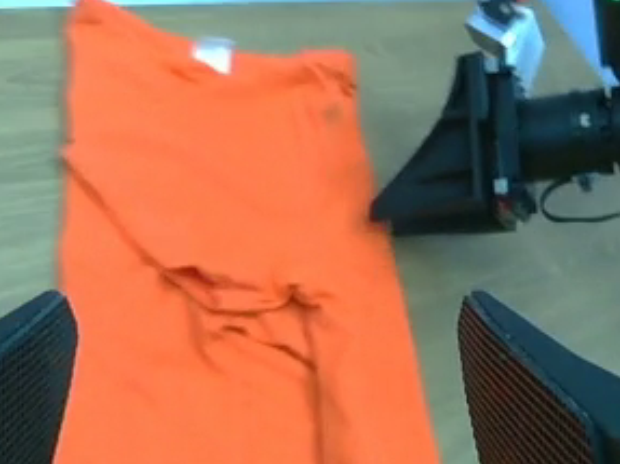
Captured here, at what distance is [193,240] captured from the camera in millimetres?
534

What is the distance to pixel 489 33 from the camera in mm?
580

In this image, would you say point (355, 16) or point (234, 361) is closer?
point (234, 361)

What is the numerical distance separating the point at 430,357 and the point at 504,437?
1.454 ft

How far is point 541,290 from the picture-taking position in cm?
64.7

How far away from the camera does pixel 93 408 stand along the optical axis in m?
0.444

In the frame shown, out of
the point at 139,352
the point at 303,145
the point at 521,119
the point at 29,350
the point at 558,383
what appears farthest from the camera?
the point at 303,145

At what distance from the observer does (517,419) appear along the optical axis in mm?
115

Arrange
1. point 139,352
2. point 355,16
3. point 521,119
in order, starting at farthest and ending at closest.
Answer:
point 355,16 → point 521,119 → point 139,352

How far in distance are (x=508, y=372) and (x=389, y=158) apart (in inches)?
21.55

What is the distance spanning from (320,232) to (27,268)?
199mm

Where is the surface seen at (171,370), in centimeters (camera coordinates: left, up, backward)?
(7.8, -7.7, -47.4)

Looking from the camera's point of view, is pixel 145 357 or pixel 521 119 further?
pixel 521 119

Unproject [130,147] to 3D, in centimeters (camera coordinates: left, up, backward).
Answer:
(11.9, 5.6, -55.7)

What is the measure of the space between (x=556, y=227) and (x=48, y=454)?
61.4 cm

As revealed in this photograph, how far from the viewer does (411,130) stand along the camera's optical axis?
692 millimetres

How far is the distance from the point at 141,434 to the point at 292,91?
31.0 centimetres

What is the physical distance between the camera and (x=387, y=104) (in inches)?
27.53

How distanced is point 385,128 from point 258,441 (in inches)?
11.83

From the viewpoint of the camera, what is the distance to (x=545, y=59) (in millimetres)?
848

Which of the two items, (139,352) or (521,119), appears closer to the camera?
(139,352)

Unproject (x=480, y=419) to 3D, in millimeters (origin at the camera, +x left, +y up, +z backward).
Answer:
(-28, -30, -138)

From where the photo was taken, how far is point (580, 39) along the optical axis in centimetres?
89.2
